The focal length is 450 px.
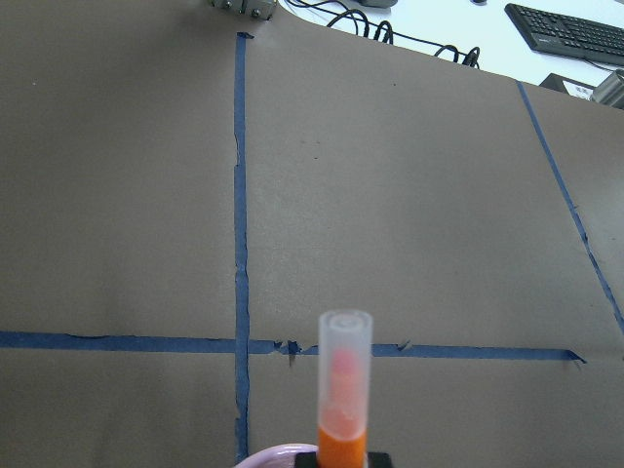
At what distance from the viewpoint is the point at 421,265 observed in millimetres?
413

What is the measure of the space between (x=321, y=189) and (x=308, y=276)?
92 mm

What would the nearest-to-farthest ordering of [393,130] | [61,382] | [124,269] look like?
[61,382], [124,269], [393,130]

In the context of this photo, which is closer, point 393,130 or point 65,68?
point 65,68

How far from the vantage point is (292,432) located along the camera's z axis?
11.83 inches

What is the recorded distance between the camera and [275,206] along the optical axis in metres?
0.391

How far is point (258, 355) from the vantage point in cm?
31.9

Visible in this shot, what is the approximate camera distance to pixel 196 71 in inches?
17.33

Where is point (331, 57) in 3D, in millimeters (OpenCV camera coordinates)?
(22, -208, 526)

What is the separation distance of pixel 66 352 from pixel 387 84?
434mm

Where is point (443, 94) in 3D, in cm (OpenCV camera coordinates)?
(16.3, -17.8, 56.7)

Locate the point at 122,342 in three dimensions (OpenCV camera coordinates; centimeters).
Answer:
(-12.3, 6.9, 29.3)

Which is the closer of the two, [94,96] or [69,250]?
[69,250]

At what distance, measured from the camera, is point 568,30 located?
1.016 meters

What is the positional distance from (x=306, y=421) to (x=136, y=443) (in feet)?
0.354

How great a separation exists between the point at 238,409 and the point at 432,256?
0.225 meters

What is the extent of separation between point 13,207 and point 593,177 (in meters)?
0.639

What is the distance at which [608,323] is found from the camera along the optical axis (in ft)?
1.509

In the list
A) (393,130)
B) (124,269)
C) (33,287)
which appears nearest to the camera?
(33,287)

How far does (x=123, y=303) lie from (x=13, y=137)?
0.158m

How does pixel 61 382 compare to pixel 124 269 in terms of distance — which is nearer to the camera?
pixel 61 382

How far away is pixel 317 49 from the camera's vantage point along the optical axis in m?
0.524

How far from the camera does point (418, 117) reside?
52.6 cm
